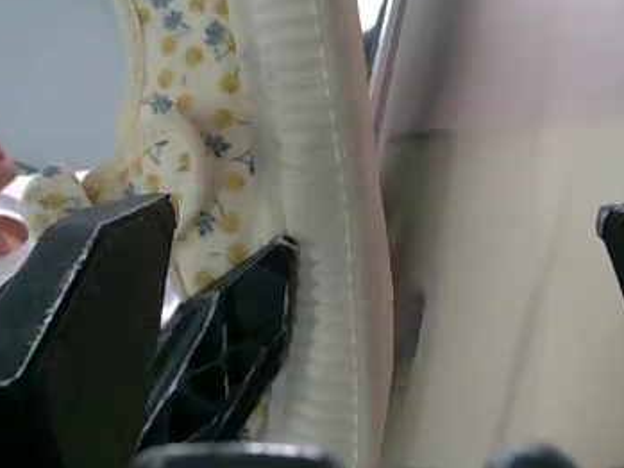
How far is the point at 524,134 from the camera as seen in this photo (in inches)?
14.68

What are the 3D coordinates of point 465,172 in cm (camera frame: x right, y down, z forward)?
(8.9, -3.6, 40.4)

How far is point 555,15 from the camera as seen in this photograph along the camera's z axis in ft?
1.254

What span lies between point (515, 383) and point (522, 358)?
1.2cm

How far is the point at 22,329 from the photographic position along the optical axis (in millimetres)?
64

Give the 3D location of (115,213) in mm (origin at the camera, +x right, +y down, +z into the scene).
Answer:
(-24, -3, 87)

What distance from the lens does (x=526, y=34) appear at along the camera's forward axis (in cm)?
39.8

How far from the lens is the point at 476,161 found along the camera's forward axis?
15.71 inches

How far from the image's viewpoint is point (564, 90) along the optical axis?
358 millimetres

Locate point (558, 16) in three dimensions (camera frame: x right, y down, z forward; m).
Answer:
(0.136, -0.120, 0.379)

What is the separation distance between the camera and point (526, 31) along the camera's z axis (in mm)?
399

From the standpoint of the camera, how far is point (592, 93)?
0.340 m

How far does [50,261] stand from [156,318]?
2.7 cm

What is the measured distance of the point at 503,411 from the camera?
1.057ft
